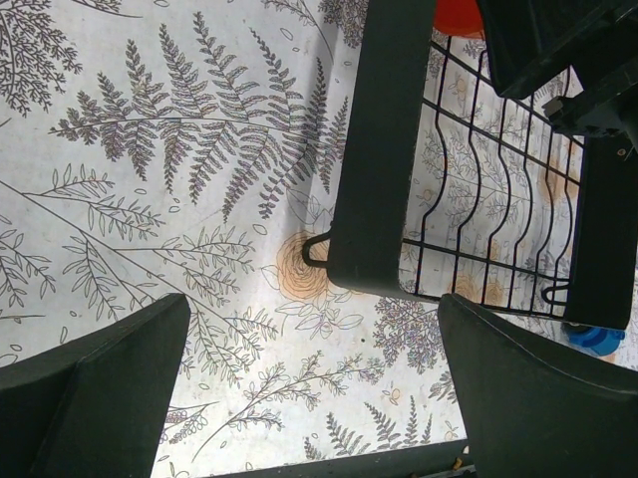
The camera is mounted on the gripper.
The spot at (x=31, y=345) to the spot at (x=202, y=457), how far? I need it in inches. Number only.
4
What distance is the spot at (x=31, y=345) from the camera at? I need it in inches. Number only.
7
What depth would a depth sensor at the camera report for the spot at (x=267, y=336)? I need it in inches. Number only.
9
